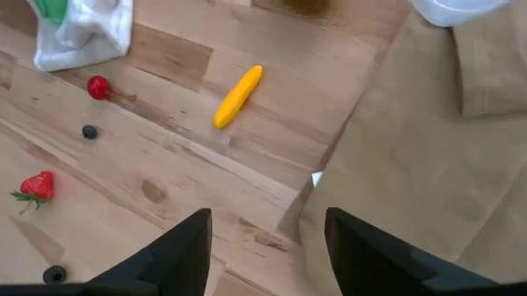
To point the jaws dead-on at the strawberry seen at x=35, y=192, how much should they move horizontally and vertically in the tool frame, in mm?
You'd move 248 millimetres left and 90 millimetres down.
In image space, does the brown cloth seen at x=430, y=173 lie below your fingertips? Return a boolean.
False.
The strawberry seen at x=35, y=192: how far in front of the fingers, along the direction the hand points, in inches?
That'd be 8.5 inches.
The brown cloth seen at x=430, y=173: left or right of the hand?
My answer: right.
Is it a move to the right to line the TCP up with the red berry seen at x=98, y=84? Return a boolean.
False
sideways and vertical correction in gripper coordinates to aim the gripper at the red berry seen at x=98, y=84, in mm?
Go 163 millimetres left and 28 millimetres up.
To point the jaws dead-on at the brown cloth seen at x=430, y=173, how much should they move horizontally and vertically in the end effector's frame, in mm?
It's 123 millimetres right and 23 millimetres down.
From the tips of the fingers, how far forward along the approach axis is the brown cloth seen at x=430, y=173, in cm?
Roughly 10.6 centimetres ahead of the tips.
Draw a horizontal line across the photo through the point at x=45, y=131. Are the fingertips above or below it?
In the photo, the fingertips are below the point at x=45, y=131.
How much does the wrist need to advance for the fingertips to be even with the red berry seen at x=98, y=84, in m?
About 0.231 metres, forward only.
